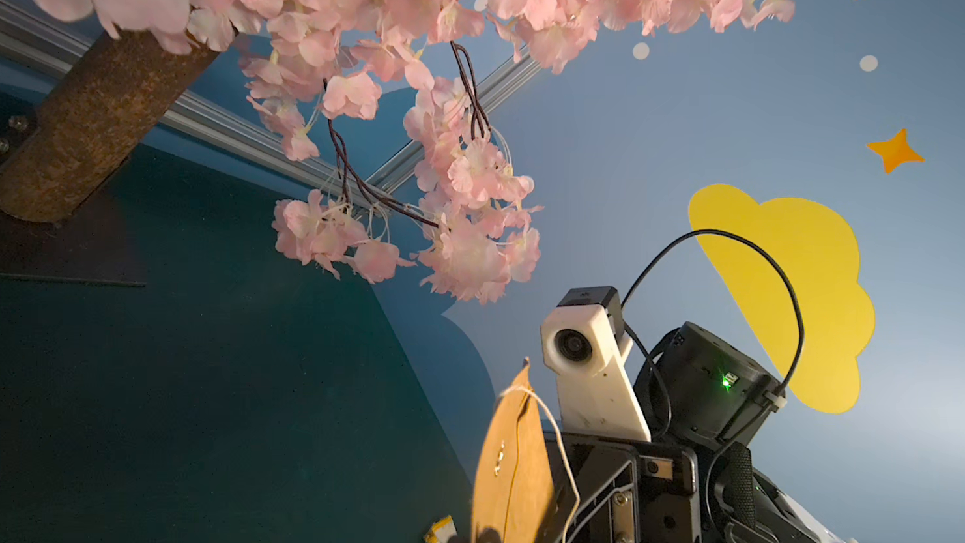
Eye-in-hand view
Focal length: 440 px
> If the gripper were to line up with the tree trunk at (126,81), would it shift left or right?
left
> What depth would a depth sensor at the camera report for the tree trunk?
roughly 28.4 cm
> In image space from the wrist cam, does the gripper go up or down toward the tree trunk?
up
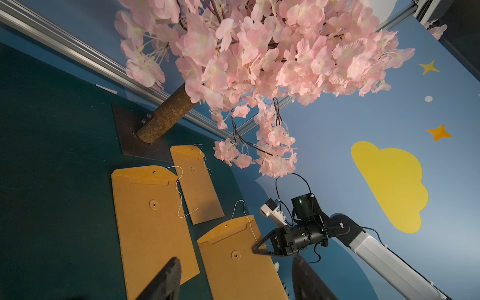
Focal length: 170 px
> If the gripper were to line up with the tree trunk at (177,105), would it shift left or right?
left
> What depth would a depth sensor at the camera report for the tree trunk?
roughly 38.2 cm
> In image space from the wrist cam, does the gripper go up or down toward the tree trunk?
up
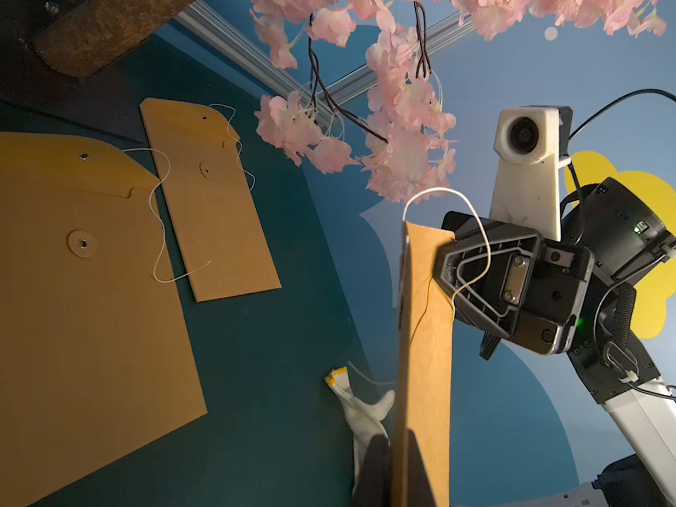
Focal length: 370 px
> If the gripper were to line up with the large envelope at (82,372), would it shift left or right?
left
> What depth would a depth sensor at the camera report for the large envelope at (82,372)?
roughly 28.1 cm
